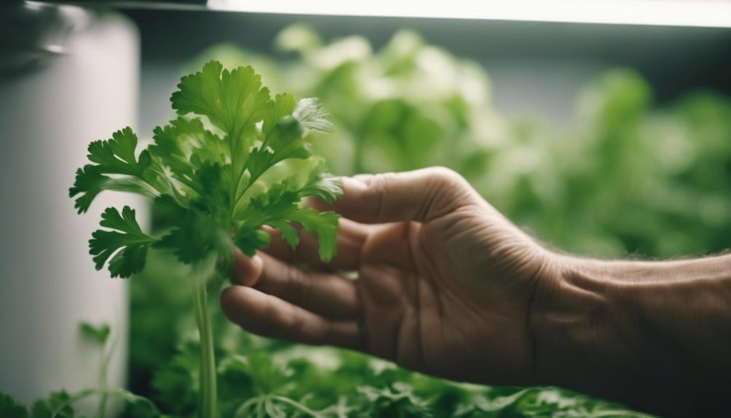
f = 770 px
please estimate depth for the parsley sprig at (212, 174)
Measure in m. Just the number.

0.353

